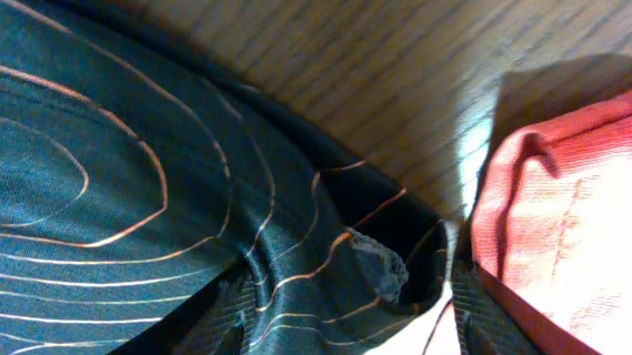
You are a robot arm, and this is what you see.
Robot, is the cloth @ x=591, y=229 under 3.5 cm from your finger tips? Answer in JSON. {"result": false}
